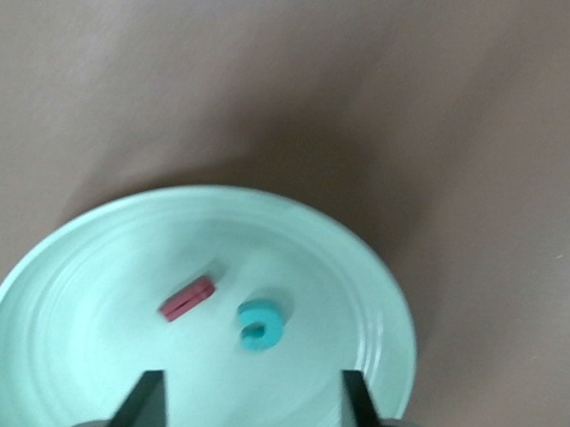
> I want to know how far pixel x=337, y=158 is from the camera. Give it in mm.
208
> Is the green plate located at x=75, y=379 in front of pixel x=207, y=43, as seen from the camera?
No.
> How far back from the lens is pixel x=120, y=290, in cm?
21.1
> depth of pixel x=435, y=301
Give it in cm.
24.1
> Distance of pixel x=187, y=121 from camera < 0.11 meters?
No.
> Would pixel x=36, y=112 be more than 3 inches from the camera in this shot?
Yes.
